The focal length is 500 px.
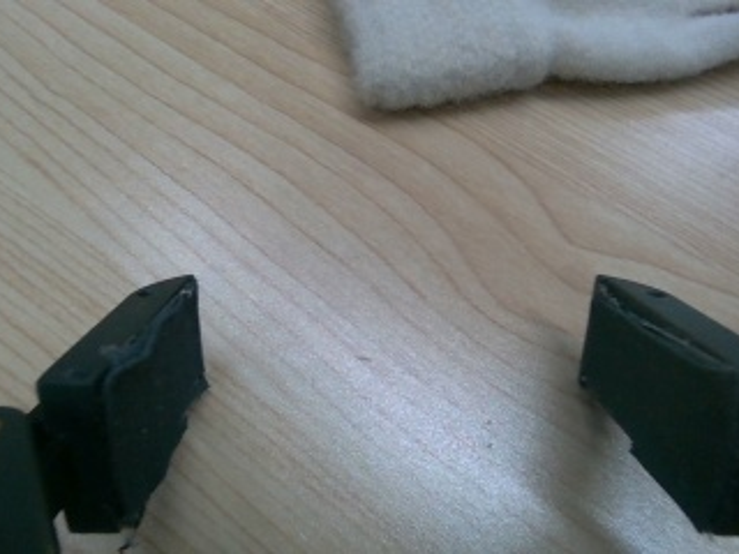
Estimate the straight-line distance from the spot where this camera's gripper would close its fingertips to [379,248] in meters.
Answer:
0.015

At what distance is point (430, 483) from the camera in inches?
3.71

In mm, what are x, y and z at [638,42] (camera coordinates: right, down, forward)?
(76, -66, 144)

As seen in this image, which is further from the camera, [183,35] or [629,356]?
[183,35]

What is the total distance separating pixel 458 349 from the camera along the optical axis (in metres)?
0.107

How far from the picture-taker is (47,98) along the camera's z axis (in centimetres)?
13.8

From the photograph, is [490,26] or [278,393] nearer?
[278,393]

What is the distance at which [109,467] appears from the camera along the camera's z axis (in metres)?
0.061

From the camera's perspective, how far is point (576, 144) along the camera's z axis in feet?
0.447

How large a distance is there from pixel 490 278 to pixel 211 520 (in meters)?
0.076

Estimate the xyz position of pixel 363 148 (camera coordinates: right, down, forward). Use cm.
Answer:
(-0.2, -3.4, 13.3)

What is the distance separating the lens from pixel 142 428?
67mm

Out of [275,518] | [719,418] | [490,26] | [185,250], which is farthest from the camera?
[490,26]

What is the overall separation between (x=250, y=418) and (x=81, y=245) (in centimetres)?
6.0

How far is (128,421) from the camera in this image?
0.064 m

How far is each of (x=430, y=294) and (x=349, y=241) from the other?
23 millimetres

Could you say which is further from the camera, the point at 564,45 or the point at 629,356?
the point at 564,45

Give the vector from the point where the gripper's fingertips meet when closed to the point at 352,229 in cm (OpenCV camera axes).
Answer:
(-0.9, -1.8, 0.8)

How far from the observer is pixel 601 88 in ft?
0.480

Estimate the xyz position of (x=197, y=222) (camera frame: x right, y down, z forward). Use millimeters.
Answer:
(-42, -13, 120)

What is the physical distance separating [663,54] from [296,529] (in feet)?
0.512

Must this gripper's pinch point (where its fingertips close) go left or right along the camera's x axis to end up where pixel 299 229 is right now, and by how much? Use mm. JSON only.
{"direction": "left", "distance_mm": 21}

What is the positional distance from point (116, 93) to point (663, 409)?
5.91 inches

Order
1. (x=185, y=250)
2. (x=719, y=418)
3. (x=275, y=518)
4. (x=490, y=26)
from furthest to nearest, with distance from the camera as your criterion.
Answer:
(x=490, y=26), (x=185, y=250), (x=275, y=518), (x=719, y=418)

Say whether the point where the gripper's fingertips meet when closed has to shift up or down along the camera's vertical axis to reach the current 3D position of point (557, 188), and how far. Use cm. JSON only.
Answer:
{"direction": "up", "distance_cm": 2.9}

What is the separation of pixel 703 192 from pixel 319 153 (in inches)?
3.89

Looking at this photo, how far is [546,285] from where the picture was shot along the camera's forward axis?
116 mm
